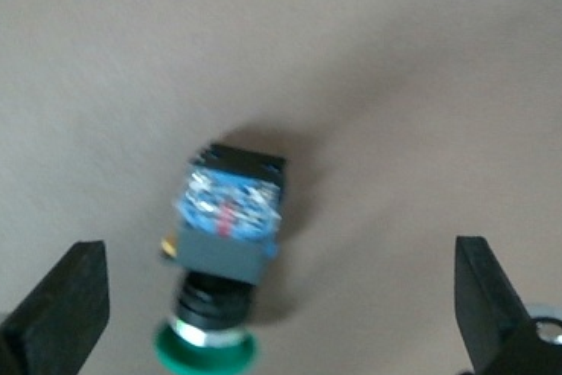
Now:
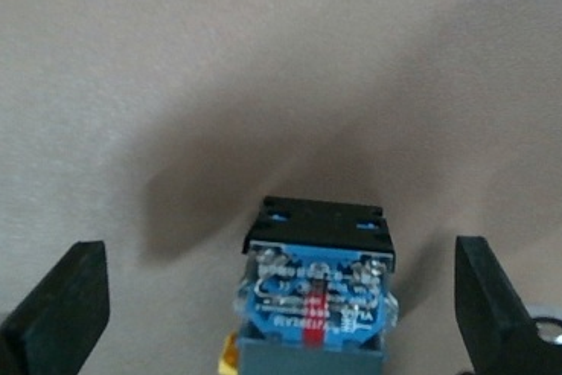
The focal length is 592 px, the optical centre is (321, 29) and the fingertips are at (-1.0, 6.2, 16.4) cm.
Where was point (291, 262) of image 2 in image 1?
[212, 182]
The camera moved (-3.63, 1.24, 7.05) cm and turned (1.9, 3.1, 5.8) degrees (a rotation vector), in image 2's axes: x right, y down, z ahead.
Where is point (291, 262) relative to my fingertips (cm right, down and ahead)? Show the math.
Same point in image 1: (212, 182)
Lens distortion: small
Corrected for the turn = (212, 182) rotated by (-1.9, -3.1, -5.8) degrees = (195, 217)
Disparity in x = 195 - 291 = -96 px
Pixels from centre = 195 - 321 = -126 px
Depth = (focal length * move right - pixels from centre * move ahead) / disparity = (592 * (-3.63) - (-126) * 7.05) / (-96) = (-2148.96 - (-888.3)) / (-96) = -1260.66 / (-96) = 13.1 cm
Right of the camera = (x - centre x) * depth / focal length = (291 - 321) * 13.1 / 592 = -0.7 cm
Down from the camera = (y - centre y) * depth / focal length = (262 - 29) * 13.1 / 592 = 5.2 cm
Offset = (right, down, depth) - fingertips = (-0.7, 5.2, 13.1) - (-1.0, 6.2, 16.4) = (0.3, -1.0, -3.3) cm
Would the fingertips close on that exact spot? maybe
